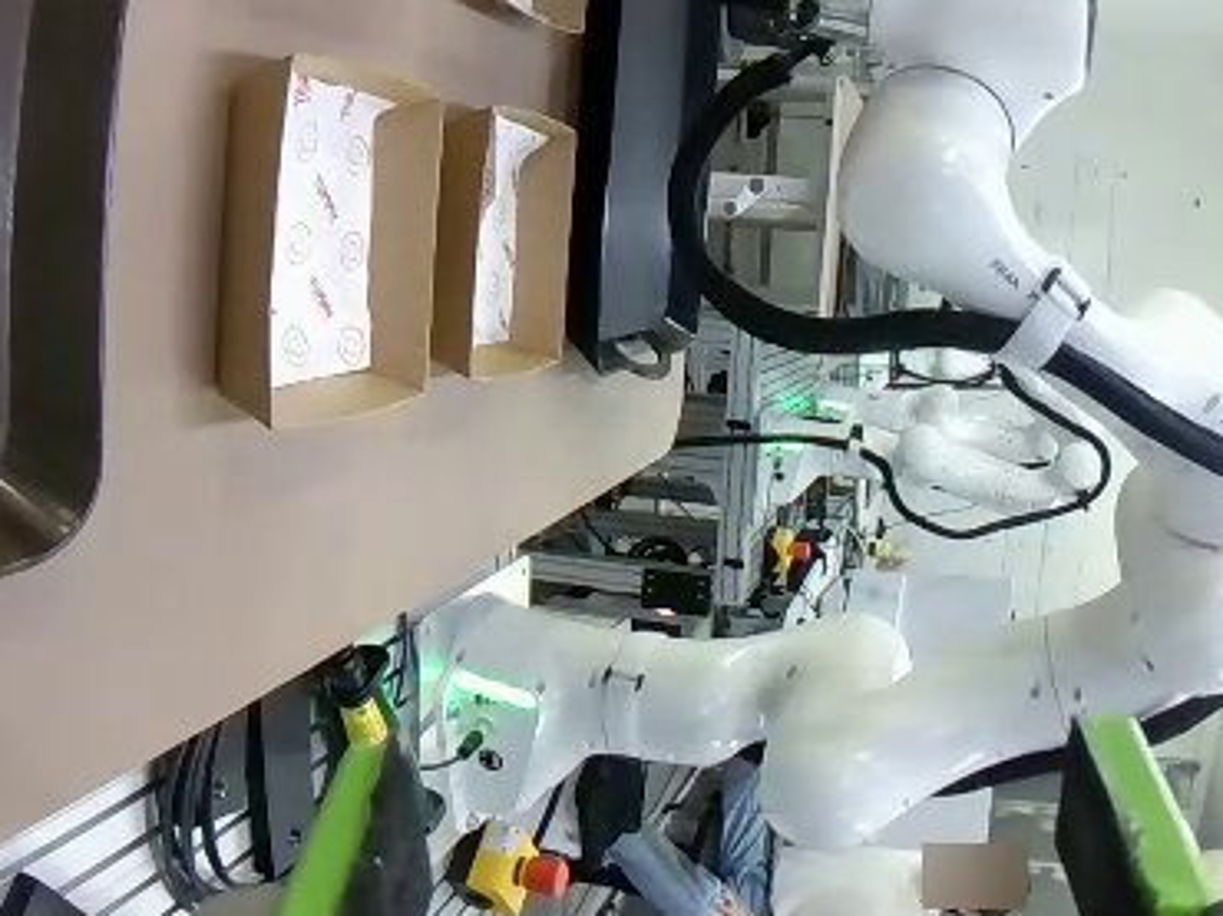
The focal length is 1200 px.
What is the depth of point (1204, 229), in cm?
474.1
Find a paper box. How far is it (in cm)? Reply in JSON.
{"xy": [520, 302], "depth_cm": 73.3}
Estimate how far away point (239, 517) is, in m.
0.460
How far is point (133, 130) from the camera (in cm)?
37.7
